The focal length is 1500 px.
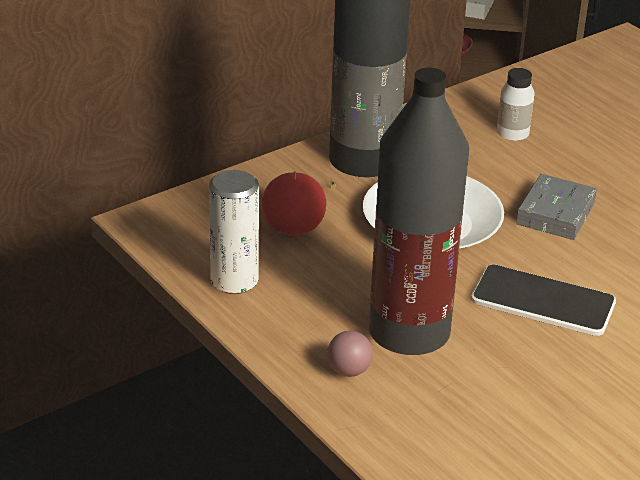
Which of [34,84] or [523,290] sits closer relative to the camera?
[523,290]

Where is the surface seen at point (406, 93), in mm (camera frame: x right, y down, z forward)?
(146, -247, 2531)

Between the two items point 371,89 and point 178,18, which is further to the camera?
point 178,18

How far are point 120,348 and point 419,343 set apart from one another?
958 mm

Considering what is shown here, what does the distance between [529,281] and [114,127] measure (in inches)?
30.34

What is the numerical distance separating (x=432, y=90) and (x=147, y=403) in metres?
1.15

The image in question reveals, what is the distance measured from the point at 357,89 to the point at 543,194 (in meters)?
0.25

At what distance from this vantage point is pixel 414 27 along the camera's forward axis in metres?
2.46

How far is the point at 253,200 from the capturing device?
1584 mm

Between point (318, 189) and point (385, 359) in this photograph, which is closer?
point (385, 359)

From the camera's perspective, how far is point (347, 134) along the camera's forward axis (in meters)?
1.82

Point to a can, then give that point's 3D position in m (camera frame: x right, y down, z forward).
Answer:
[234, 231], at (-0.091, -0.009, 1.594)

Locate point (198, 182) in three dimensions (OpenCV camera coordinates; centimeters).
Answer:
(-14.8, -7.0, 182.5)

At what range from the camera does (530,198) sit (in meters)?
1.77

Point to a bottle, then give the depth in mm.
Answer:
[418,221], 1473 mm

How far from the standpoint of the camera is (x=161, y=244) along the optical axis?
172.0 cm

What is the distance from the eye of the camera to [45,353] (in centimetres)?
232.5

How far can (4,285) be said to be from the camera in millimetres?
2207

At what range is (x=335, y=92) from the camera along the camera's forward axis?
1.80m
